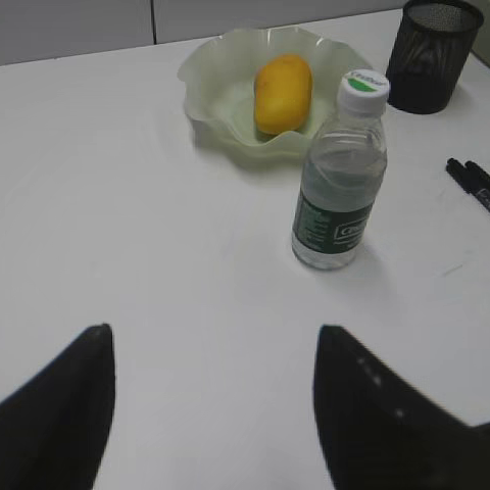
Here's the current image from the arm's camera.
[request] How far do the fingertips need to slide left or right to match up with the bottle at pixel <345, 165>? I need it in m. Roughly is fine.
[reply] right 0.10 m
